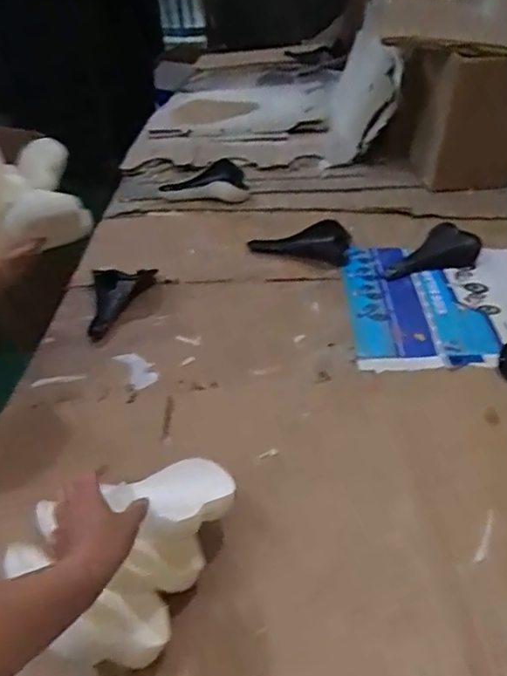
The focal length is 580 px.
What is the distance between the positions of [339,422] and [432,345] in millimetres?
249

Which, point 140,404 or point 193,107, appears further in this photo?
point 193,107

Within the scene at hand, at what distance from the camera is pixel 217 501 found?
757 mm

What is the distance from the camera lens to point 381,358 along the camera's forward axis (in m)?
1.121

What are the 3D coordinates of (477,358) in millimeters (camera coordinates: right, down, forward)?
(429, 40, 1096)

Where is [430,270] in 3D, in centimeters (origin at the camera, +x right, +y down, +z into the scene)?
(41.6, -15.8, 135.0)

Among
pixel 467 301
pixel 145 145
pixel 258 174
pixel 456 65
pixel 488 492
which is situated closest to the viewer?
pixel 488 492

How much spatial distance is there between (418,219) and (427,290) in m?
0.407

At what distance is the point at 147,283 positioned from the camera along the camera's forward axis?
1364 mm

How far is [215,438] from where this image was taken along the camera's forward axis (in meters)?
0.966

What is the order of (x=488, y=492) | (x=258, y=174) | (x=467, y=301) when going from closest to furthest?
(x=488, y=492) < (x=467, y=301) < (x=258, y=174)

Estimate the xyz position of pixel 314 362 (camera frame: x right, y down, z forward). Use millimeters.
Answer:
(117, 47, 1110)

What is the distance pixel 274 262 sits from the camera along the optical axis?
141.6 cm

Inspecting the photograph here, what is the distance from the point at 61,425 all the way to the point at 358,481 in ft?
1.766

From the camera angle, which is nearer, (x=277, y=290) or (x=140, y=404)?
(x=140, y=404)

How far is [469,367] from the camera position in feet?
3.472

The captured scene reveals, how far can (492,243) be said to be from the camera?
1.501m

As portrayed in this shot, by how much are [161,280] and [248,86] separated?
1.330 meters

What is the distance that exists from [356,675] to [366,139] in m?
1.501

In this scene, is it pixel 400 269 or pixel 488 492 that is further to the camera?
pixel 400 269

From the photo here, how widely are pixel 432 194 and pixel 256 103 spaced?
0.991 m

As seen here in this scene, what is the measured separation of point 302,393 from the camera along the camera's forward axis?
3.461ft

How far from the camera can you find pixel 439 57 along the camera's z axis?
1548mm
